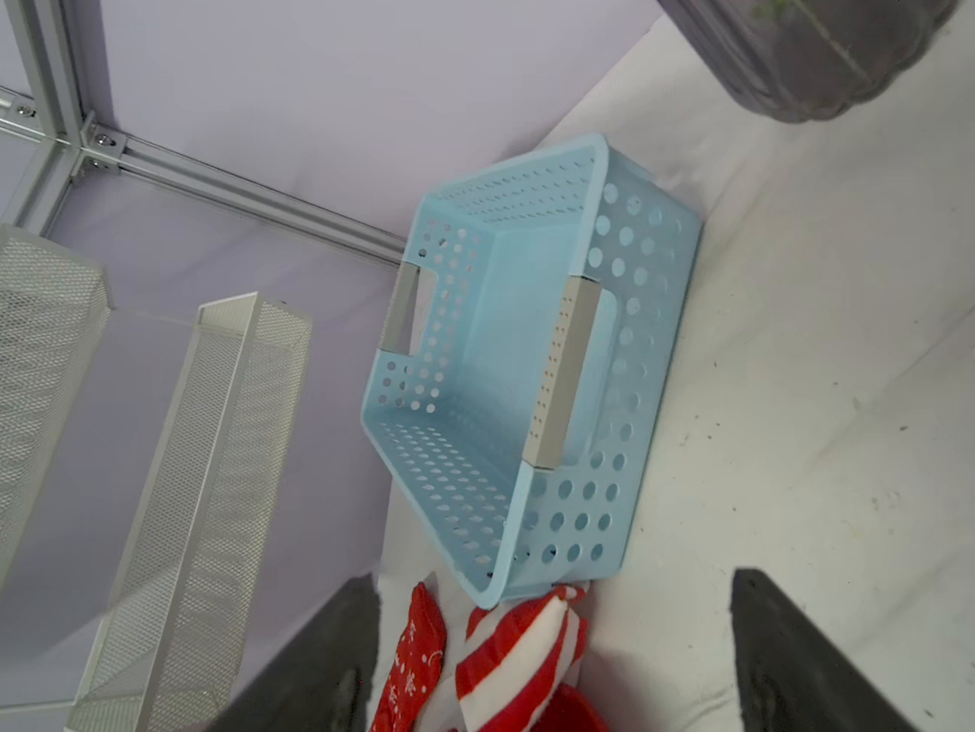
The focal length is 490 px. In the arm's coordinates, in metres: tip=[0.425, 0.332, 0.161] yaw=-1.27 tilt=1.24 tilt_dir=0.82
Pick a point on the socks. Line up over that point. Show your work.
Socks: at (517, 656)
Where the gripper would land: (900, 605)
Gap right in the picture ≈ -0.148 m
Gap up in the picture ≈ -0.020 m
Picture right, in the arm's axes = (cos(yaw), sin(yaw)) = (cos(-1.27), sin(-1.27)) = (0.296, -0.955)
Picture up, in the arm's axes = (-sin(yaw), cos(yaw)) = (0.955, 0.296)
Move = gap right × picture right + gap up × picture up = -0.148 × (0.296, -0.955) + (-0.020) × (0.955, 0.296) = (-0.063, 0.135) m
New position = tip + move = (0.425, 0.332) + (-0.063, 0.135) = (0.362, 0.467) m
Length of the move = √((-0.063)² + 0.135²) = 0.149 m
Lined up already (within 0.02 m)? 0.149 ≥ 0.02, so no
